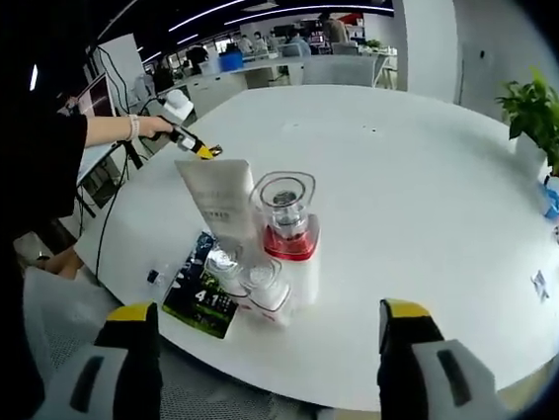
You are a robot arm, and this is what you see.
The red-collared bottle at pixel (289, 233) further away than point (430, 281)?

No

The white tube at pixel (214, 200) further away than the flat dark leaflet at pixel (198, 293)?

No

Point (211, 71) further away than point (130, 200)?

Yes

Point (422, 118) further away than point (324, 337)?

Yes

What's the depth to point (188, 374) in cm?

17.7

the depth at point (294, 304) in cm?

21.3

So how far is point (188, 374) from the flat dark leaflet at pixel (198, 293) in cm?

11.6

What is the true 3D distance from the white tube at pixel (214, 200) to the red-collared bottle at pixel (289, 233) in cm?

5.7

